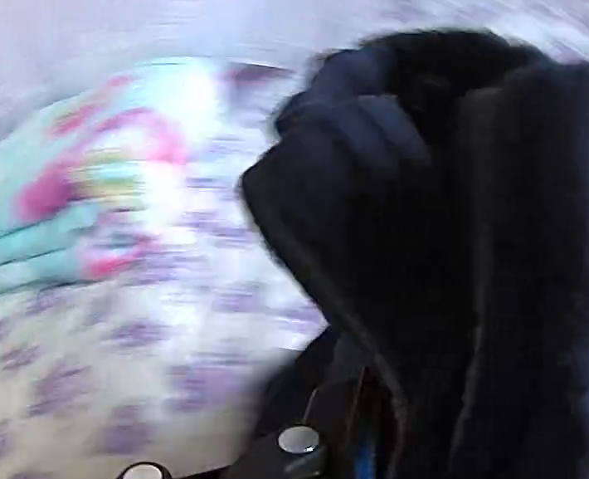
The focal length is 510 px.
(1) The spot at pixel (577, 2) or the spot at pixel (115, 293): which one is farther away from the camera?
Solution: the spot at pixel (577, 2)
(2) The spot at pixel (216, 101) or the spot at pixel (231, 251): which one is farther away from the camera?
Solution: the spot at pixel (216, 101)
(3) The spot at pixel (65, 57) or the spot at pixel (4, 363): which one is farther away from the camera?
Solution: the spot at pixel (65, 57)
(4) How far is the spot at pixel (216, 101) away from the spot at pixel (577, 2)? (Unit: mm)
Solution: 559 mm
